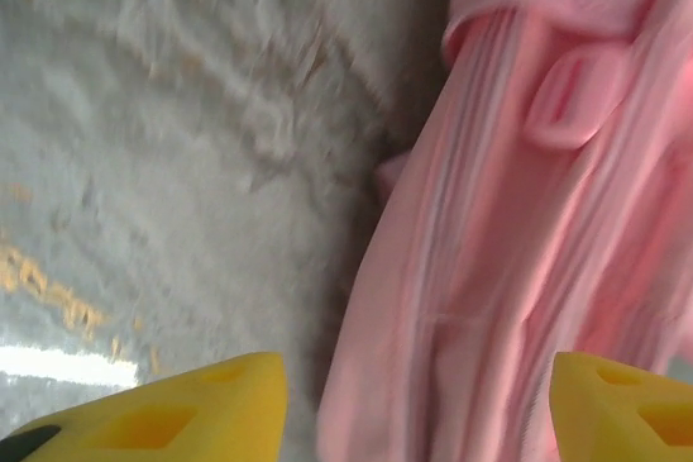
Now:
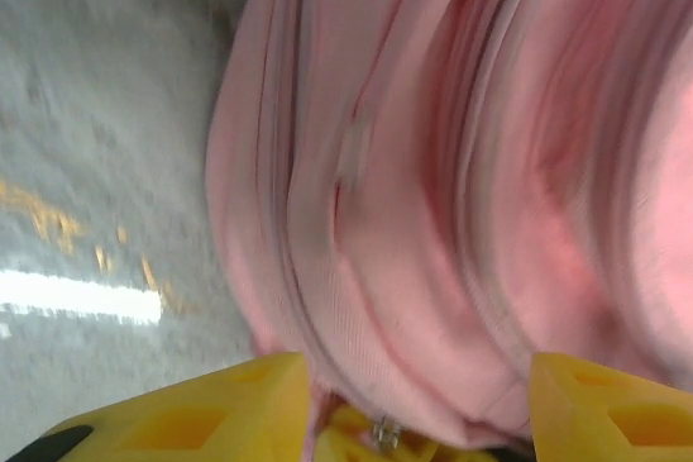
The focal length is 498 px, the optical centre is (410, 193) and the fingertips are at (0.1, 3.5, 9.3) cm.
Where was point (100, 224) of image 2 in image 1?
[120, 316]
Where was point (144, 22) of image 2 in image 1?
[187, 142]
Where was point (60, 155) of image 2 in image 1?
[97, 254]
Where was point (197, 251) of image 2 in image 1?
[200, 338]
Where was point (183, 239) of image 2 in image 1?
[189, 328]
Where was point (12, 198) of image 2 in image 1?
[49, 292]
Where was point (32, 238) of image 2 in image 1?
[59, 328]
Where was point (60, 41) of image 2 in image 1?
[116, 157]
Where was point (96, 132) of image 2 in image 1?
[132, 234]
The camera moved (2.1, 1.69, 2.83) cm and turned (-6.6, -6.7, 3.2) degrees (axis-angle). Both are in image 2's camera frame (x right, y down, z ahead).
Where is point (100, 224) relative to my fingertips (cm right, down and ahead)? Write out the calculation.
In image 1: (120, 316)
Lens distortion: small
Corrected for the turn = (120, 316) rotated by (6.6, 6.7, -3.2) degrees = (204, 264)
Disparity in x = 204 − 100 = 104 px
Pixels from centre = 204 − 410 = -206 px
Depth = (focal length × move right − pixels from centre × move ahead) ÷ disparity = (498 × 2.1 − (-206) × 2.83) ÷ 104 = (1045.8 − (-582.98)) ÷ 104 = 1628.78 ÷ 104 = 15.7 cm
Right of the camera = (x − centre x) × depth ÷ focal length = (100 − 410) × 15.7 ÷ 498 = -9.8 cm
Down from the camera = (y − centre y) × depth ÷ focal length = (224 − 193) × 15.7 ÷ 498 = 1.0 cm
From the fingertips = (right, down, depth) − fingertips = (-9.8, 1.0, 15.7) − (0.1, 3.5, 9.3) = (-9.9, -2.5, 6.4) cm
Between the fingers? no
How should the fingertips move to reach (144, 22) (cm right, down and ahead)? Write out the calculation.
In image 1: (187, 142)
Lens distortion: small
Corrected for the turn = (187, 142) rotated by (6.6, 6.7, -3.2) degrees = (247, 97)
Disparity in x = 247 − 144 = 103 px
Pixels from centre = 247 − 410 = -163 px
Depth = (focal length × move right − pixels from centre × move ahead) ÷ disparity = (498 × 2.1 − (-163) × 2.83) ÷ 103 = (1045.8 − (-461.29)) ÷ 103 = 1507.09 ÷ 103 = 14.6 cm
Right of the camera ≈ -7.9 cm
Down from the camera ≈ -5.1 cm
From the fingertips = (right, down, depth) − fingertips = (-7.9, -5.1, 14.6) − (0.1, 3.5, 9.3) = (-8.0, -8.6, 5.3) cm
Between the fingers? no
